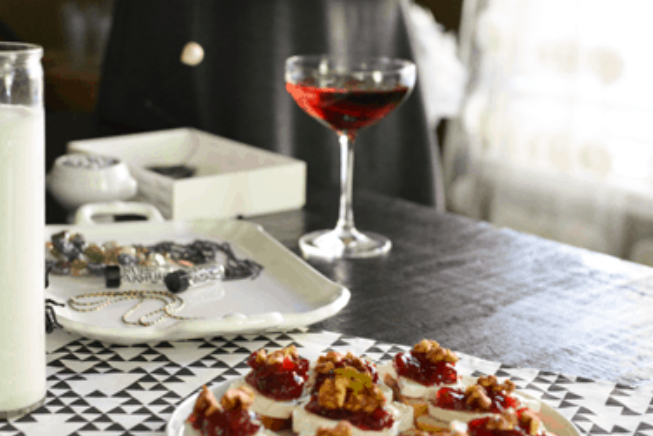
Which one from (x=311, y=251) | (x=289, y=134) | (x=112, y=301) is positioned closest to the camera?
(x=112, y=301)

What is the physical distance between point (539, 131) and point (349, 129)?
1708mm

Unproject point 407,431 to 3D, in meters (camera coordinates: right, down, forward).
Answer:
(0.05, 0.14, 0.65)

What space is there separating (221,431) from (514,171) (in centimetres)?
239

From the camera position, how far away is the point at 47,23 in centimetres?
300

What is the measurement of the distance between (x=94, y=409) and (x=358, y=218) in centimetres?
64

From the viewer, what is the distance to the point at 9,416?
2.25 ft

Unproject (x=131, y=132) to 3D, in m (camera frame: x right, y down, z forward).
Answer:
(-0.33, -0.14, 1.66)

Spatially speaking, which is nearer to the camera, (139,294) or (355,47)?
(139,294)

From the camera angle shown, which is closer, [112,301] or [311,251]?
[112,301]

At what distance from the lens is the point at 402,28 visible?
1.99m

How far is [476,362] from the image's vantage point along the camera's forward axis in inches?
32.8

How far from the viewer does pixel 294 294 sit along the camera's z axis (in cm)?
97

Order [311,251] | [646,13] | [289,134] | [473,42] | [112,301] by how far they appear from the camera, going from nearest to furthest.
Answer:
[112,301] < [311,251] < [289,134] < [646,13] < [473,42]

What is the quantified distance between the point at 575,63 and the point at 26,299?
87.3 inches

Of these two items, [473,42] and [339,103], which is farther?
[473,42]

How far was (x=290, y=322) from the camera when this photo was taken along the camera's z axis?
0.86 metres

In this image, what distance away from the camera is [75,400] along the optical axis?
2.38 feet

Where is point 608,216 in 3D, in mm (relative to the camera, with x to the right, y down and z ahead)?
(740, -5, 2634)

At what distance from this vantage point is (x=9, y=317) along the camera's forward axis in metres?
0.66

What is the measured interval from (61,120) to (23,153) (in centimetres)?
118

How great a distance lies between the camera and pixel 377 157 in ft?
6.50

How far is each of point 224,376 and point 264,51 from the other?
113cm
